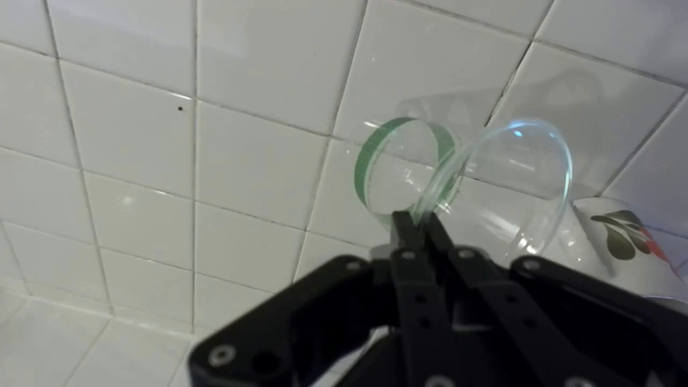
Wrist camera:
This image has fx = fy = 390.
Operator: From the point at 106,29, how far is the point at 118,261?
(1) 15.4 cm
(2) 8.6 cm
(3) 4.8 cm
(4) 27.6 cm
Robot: 4
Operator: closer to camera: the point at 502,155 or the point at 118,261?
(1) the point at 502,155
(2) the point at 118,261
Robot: 1
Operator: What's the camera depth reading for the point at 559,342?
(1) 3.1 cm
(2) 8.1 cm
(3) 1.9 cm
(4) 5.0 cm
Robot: 2
